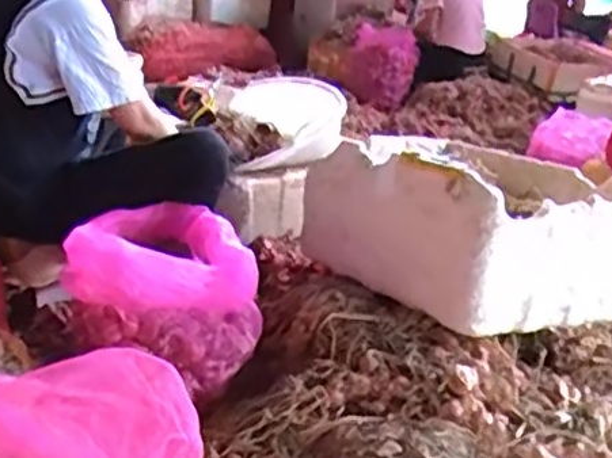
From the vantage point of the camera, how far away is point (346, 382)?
4.425 ft

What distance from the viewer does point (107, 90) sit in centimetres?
160.5

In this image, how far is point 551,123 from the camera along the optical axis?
2722 millimetres

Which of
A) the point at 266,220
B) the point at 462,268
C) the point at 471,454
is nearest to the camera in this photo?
the point at 471,454

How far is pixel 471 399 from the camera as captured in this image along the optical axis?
1.32 metres

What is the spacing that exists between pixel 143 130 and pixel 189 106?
1.182 ft

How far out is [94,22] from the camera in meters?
1.60

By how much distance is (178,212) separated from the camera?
1.57 metres

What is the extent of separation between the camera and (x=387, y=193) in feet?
5.16

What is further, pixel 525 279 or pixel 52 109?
pixel 52 109

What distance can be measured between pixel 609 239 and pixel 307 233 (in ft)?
2.12

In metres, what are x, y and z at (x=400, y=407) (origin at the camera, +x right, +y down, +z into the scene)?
(0.154, 0.289, 1.316)

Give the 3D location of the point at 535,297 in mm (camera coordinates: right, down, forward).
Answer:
(410, 123, 1448)

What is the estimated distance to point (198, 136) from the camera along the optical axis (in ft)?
5.38

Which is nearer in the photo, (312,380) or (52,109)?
(312,380)

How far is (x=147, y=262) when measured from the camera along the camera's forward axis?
1.34 m

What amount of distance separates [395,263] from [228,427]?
458mm

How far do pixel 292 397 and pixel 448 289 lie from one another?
0.34 metres

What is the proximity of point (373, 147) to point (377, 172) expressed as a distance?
24.3 cm

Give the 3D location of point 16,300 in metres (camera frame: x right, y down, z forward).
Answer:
(-0.603, 0.149, 1.713)

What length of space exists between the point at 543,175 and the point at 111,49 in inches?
37.41

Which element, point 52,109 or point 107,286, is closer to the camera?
point 107,286

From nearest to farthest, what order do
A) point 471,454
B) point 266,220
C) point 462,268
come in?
point 471,454, point 462,268, point 266,220
